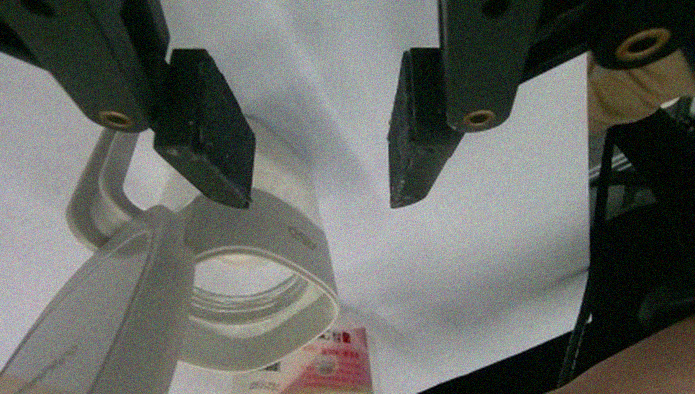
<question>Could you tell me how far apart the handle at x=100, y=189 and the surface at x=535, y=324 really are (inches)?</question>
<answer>18.9</answer>
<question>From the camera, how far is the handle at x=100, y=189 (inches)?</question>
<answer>4.8</answer>
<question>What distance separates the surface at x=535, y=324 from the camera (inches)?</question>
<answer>17.4</answer>
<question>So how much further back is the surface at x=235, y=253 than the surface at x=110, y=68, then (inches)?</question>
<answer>2.6</answer>
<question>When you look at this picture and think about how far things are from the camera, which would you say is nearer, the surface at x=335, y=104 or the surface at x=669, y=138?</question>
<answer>surface at x=335, y=104</answer>
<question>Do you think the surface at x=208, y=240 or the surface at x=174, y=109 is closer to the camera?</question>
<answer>surface at x=174, y=109</answer>
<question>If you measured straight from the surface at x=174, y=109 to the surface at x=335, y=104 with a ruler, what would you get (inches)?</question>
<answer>5.5</answer>
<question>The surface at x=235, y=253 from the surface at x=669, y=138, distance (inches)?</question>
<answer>18.6</answer>
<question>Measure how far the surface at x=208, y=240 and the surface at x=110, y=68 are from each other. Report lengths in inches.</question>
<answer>3.0</answer>
